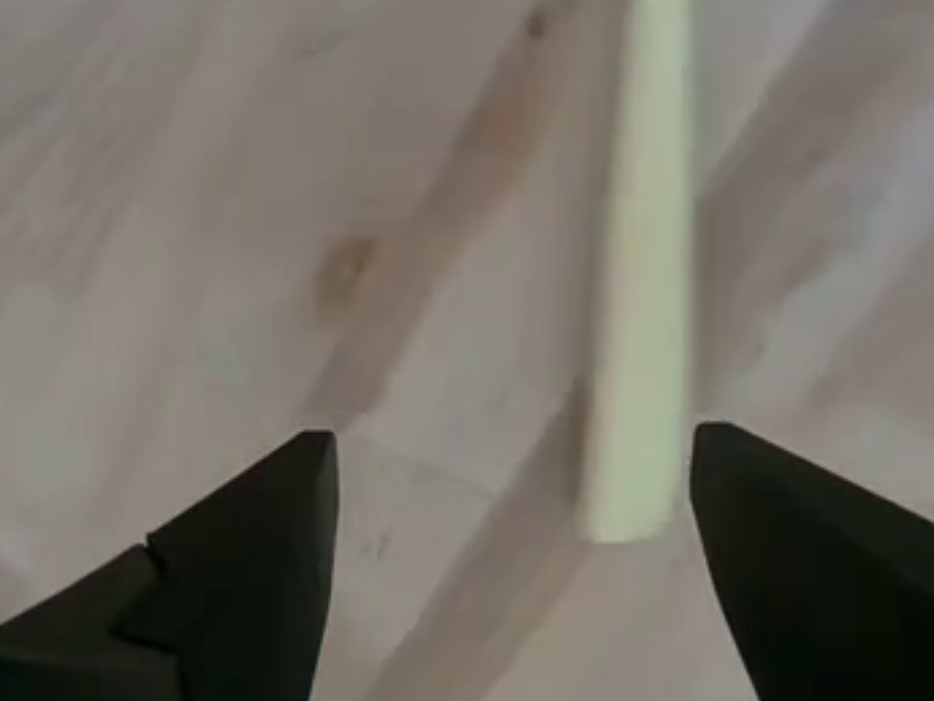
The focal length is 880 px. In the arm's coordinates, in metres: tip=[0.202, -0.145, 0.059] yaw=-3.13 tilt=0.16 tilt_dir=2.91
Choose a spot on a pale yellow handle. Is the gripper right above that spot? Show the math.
Pale yellow handle: at (633, 444)
Going straight down, the gripper lands at: (433, 284)
Gap right in the picture ≈ 0.039 m
Gap up in the picture ≈ -0.032 m
Picture right, in the arm's axes = (cos(yaw), sin(yaw)) = (cos(-3.13), sin(-3.13)) = (-1.000, -0.012)
Picture up, in the arm's axes = (-sin(yaw), cos(yaw)) = (0.012, -1.000)
Move = gap right × picture right + gap up × picture up = 0.039 × (-1.000, -0.012) + (-0.032) × (0.012, -1.000) = (-0.039, 0.032) m
Target = tip + move = (0.202, -0.145) + (-0.039, 0.032) = (0.163, -0.113) m
Distance to move = √((-0.039)² + 0.032²) = 0.050 m
Lined up (within 0.02 m)? 0.050 ≥ 0.02, so no
